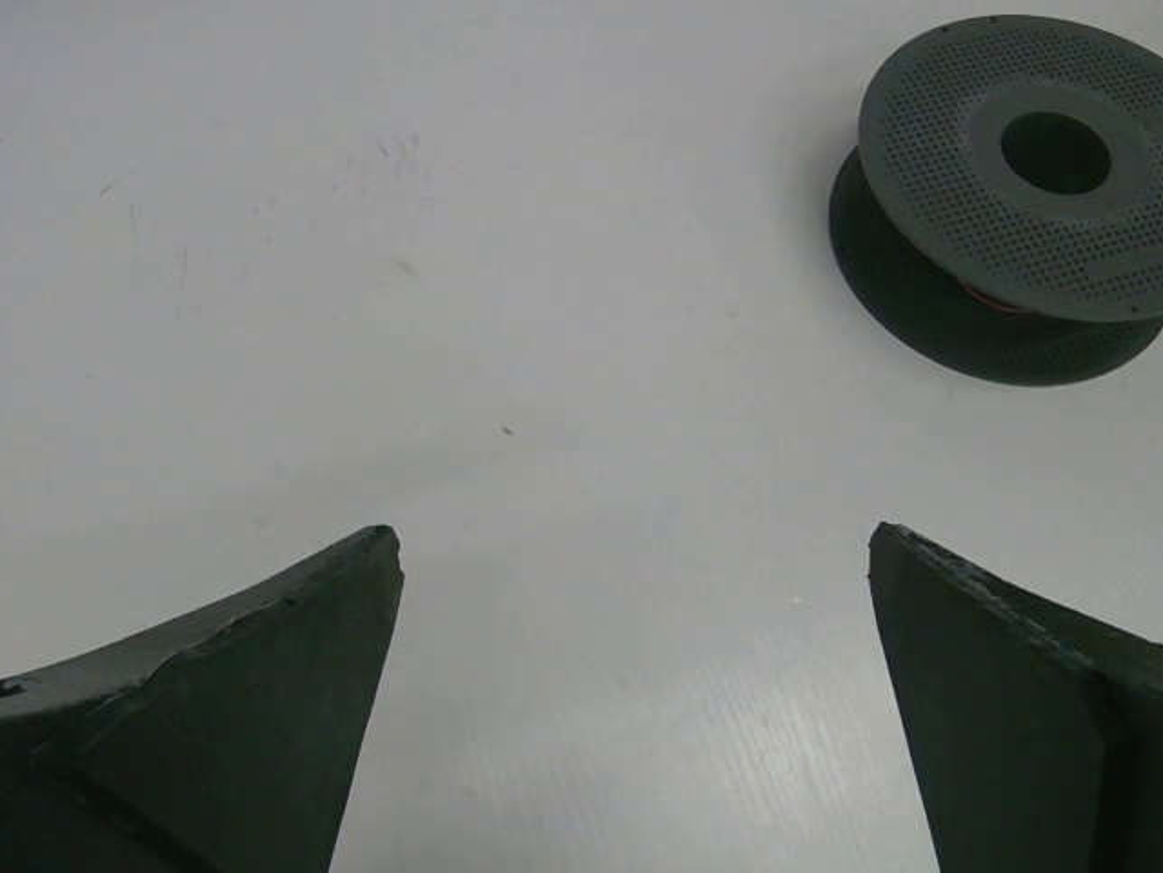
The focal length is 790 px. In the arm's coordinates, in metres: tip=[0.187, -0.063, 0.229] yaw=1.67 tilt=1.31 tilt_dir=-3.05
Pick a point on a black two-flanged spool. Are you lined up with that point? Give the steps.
Black two-flanged spool: pixel (1047, 200)
Where the gripper would land if lowered vertically: (633, 695)
Error right in the picture ≈ 0.194 m
Error up in the picture ≈ 0.216 m
Picture right, in the arm's axes = (cos(yaw), sin(yaw)) = (cos(1.67), sin(1.67)) = (-0.099, 0.995)
Picture up, in the arm's axes = (-sin(yaw), cos(yaw)) = (-0.995, -0.099)
Move = error right × picture right + error up × picture up = 0.194 × (-0.099, 0.995) + 0.216 × (-0.995, -0.099) = (-0.234, 0.172) m
New position = tip + move = (0.187, -0.063) + (-0.234, 0.172) = (-0.047, 0.109) m
Length of the move = √((-0.234)² + 0.172²) = 0.290 m
Lined up (within 0.02 m)? 0.290 ≥ 0.02, so no
